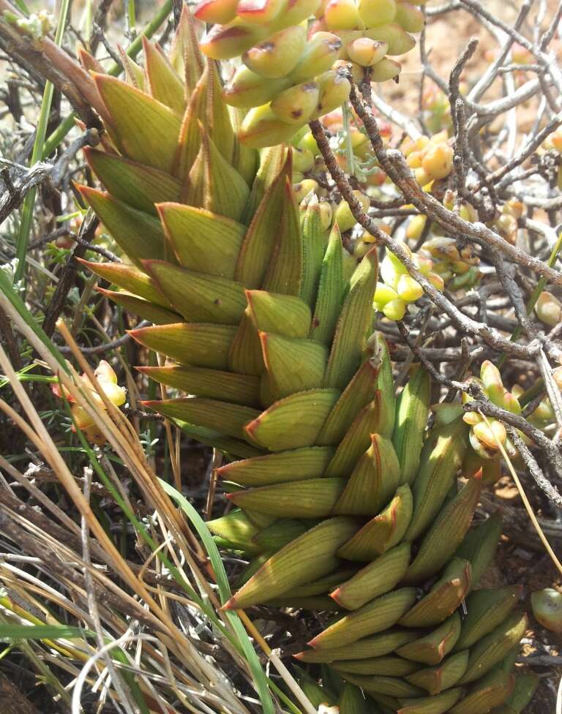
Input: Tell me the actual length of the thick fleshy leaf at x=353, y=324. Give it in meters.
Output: It comes to about 0.030 m.
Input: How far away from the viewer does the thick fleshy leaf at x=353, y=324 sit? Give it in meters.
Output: Its depth is about 0.231 m.
